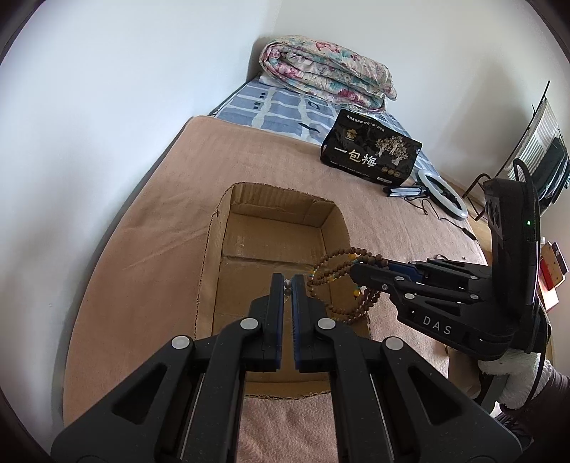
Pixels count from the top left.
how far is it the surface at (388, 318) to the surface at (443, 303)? 216 mm
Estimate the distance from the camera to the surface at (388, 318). 291 mm
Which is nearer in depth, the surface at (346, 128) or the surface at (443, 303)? The surface at (443, 303)
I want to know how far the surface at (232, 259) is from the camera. 285 mm
